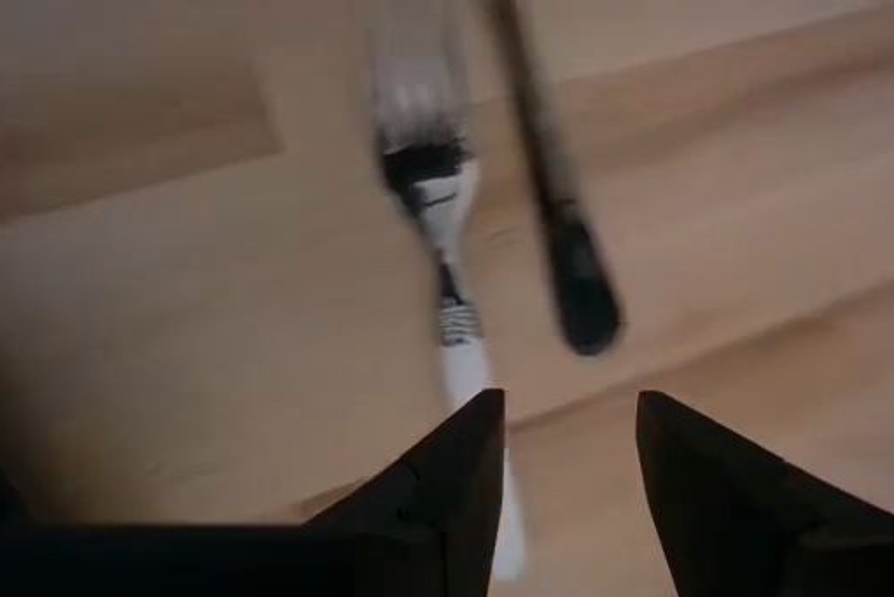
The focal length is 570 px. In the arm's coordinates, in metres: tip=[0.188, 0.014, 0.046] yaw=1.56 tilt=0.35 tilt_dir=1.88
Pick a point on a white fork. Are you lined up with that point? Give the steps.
White fork: pixel (445, 279)
Spot straight below the gripper: (494, 340)
Gap right in the image ≈ -0.014 m
Gap up in the image ≈ 0.019 m
Image right, in the arm's axes = (cos(yaw), sin(yaw)) = (cos(1.56), sin(1.56)) = (0.011, 1.000)
Image up, in the arm's axes = (-sin(yaw), cos(yaw)) = (-1.000, 0.011)
Move = gap right * image right + gap up * image up = -0.014 * (0.011, 1.000) + 0.019 * (-1.000, 0.011) = (-0.019, -0.014) m
Goal = tip + move = (0.188, 0.014) + (-0.019, -0.014) = (0.169, 0.000) m
Length of the move = sqrt((-0.019)^2 + (-0.014)^2) = 0.024 m
Lined up (within 0.02 m)? 0.024 >= 0.02, so no
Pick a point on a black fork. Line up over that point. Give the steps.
Black fork: pixel (551, 209)
Spot straight below the gripper: (494, 340)
Gap right in the image ≈ 0.017 m
Gap up in the image ≈ 0.037 m
Image right, in the arm's axes = (cos(yaw), sin(yaw)) = (cos(1.56), sin(1.56)) = (0.011, 1.000)
Image up, in the arm's axes = (-sin(yaw), cos(yaw)) = (-1.000, 0.011)
Move = gap right * image right + gap up * image up = 0.017 * (0.011, 1.000) + 0.037 * (-1.000, 0.011) = (-0.037, 0.017) m
Goal = tip + move = (0.188, 0.014) + (-0.037, 0.017) = (0.151, 0.031) m
Length of the move = sqrt((-0.037)^2 + 0.017^2) = 0.041 m
Lined up before moving (within 0.02 m)? 0.041 >= 0.02, so no
